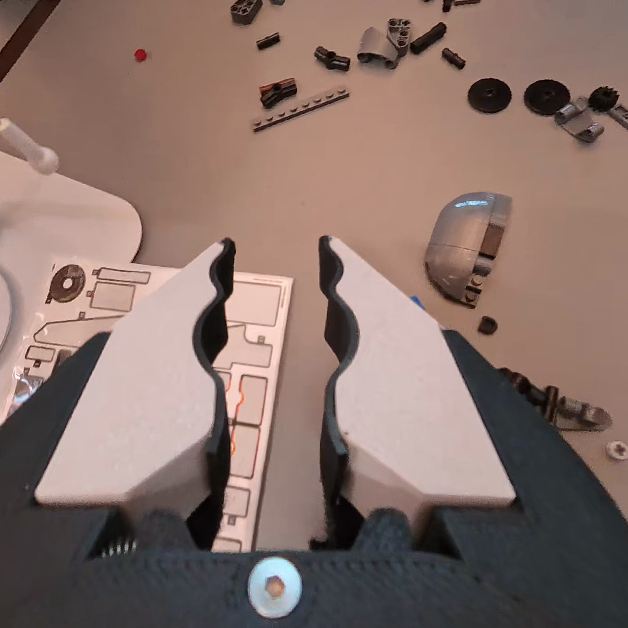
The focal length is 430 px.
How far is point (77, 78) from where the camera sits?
289mm

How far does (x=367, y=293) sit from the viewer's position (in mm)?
106

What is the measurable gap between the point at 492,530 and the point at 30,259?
0.280 meters

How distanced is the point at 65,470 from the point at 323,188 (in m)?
0.217

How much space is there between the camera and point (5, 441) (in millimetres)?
67

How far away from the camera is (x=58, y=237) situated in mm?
252

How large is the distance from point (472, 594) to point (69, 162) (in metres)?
0.314

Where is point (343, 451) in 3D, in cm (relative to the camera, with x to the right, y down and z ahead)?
(0.4, 2.2, 7.1)

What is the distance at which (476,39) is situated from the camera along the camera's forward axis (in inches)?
10.68

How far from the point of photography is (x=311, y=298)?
0.772 feet

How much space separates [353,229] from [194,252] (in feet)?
0.307

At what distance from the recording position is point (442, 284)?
226 millimetres

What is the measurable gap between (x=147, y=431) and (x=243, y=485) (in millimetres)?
152

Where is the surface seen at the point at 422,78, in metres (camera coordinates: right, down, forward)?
(0.066, -0.148, 0.267)

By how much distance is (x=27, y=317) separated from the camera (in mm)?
239

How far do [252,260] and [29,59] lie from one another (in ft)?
0.812

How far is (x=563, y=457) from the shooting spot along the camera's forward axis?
7.3 cm

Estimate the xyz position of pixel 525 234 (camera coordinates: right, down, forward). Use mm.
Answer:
(110, -44, 236)
